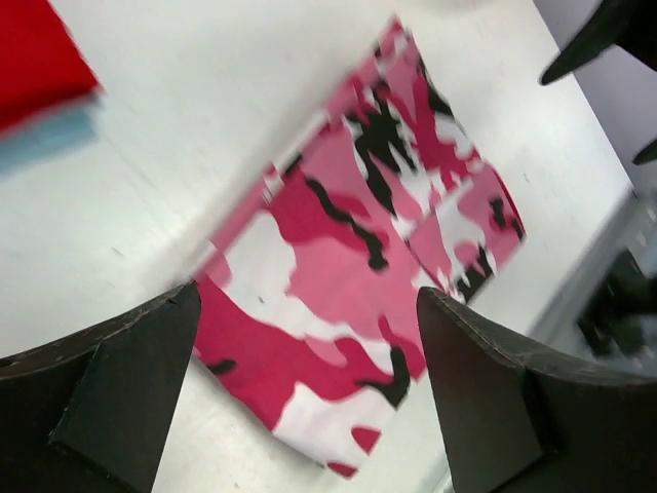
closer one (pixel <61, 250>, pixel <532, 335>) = pixel <61, 250>
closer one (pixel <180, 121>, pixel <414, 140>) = pixel <180, 121>
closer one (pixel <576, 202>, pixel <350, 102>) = pixel <350, 102>
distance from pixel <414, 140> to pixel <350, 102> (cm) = 8
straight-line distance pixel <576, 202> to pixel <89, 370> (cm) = 72
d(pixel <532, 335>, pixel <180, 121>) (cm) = 49
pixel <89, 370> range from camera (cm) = 8
